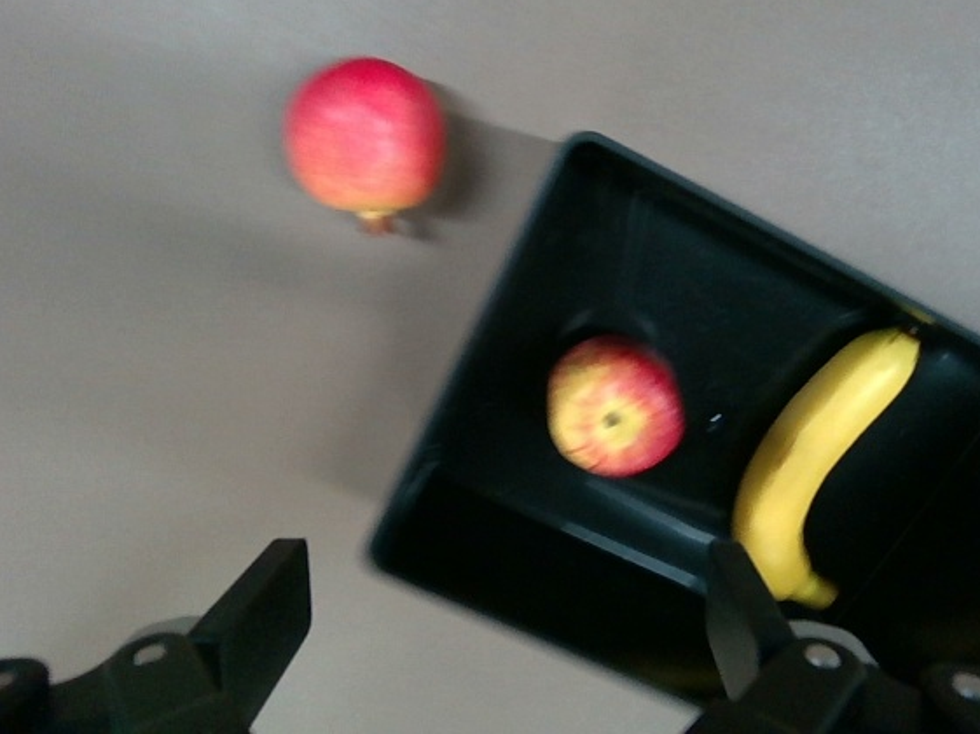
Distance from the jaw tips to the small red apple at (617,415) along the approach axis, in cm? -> ~18.4 cm
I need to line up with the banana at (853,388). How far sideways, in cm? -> 17.6 cm to the right
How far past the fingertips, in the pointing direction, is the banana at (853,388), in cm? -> ~20.7 cm
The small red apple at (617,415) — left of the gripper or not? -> no
